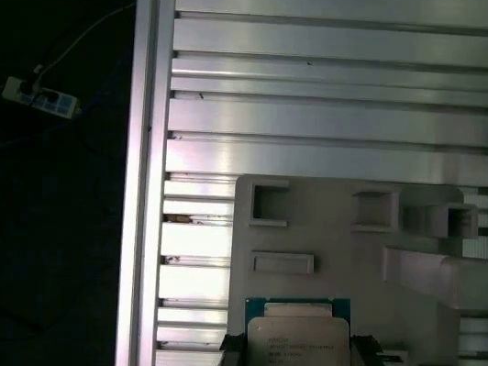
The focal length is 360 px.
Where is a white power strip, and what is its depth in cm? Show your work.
Pixel: (43, 100)
Endpoints: (3, 86), (78, 110)
Size in the image = √((78 − 3)² + (110 − 86)²) = 79 px
Actual size ≈ 24.3 cm
Depth = focal length × actual size ÷ size in the image = 360 × 24.3 ÷ 79 = 110.7 cm
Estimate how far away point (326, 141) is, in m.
0.35
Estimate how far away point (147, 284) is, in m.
0.34
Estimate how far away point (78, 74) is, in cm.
117.2
